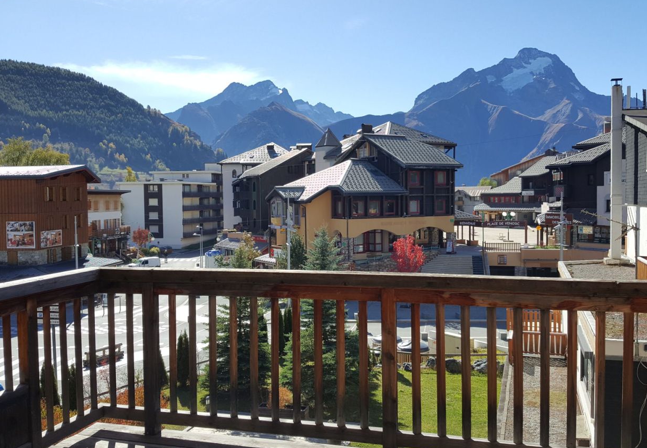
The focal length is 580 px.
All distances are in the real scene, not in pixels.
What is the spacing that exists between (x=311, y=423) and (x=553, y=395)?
862 centimetres

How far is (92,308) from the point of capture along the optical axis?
3.85 meters

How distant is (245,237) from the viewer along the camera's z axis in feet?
160

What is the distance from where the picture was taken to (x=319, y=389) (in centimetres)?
349

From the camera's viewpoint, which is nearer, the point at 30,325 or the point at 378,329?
the point at 30,325

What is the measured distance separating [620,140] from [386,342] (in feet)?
68.8

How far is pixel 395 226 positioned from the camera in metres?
45.1

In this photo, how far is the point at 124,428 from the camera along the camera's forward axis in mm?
3882

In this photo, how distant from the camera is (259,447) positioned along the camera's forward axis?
11.5ft

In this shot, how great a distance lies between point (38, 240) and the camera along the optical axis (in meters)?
37.3

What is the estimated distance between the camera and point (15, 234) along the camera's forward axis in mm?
37652

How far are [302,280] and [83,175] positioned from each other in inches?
1659

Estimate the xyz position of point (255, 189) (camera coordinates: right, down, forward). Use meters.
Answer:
(-7.72, -3.95, 65.89)

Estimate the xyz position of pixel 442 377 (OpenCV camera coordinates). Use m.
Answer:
(0.69, 0.89, 3.38)

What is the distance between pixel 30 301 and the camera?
11.1 feet

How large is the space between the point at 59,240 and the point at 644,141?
3484 centimetres

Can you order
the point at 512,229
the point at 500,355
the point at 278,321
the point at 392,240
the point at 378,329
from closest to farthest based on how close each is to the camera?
1. the point at 278,321
2. the point at 500,355
3. the point at 378,329
4. the point at 392,240
5. the point at 512,229

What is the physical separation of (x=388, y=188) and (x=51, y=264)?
2437 centimetres

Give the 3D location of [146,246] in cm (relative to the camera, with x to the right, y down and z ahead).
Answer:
(-2157, 276, 7065)

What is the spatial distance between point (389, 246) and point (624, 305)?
42697 millimetres

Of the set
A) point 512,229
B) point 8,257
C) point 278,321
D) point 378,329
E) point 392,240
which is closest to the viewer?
point 278,321

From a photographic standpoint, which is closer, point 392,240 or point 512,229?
point 392,240

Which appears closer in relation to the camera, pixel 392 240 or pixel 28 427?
pixel 28 427
